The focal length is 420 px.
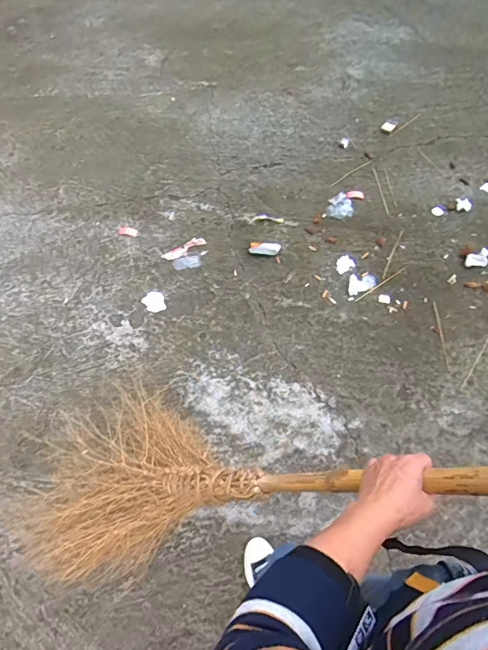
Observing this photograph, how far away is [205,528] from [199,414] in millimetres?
361

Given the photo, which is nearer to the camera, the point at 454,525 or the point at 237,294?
the point at 454,525

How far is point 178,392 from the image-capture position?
1.508m

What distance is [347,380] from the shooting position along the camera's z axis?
5.055 ft

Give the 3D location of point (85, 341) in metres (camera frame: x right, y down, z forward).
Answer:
(-0.621, 0.065, 1.649)

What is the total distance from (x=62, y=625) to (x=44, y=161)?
7.118ft

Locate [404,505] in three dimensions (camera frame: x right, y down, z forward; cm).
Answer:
(17.1, 19.3, 45.0)

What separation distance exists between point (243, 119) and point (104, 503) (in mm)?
2275

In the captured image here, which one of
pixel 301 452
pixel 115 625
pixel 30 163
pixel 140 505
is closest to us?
pixel 140 505

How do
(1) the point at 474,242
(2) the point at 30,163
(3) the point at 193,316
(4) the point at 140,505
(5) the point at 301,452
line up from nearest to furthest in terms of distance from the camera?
(4) the point at 140,505 → (5) the point at 301,452 → (3) the point at 193,316 → (1) the point at 474,242 → (2) the point at 30,163

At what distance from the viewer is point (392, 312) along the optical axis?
1700 mm

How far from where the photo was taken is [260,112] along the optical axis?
256.7 cm

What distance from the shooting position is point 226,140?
2386 millimetres

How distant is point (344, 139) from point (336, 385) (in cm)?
159.0

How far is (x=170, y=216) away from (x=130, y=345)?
731 millimetres

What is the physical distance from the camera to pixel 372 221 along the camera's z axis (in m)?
2.007

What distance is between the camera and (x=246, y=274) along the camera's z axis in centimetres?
181.7

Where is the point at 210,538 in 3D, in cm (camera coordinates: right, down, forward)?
(-10.1, 63.8, 125.5)

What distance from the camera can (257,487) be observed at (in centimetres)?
70.8

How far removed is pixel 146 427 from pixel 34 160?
1880mm

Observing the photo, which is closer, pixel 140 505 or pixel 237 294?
pixel 140 505

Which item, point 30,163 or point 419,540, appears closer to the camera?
point 419,540

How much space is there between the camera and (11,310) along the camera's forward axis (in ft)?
5.748
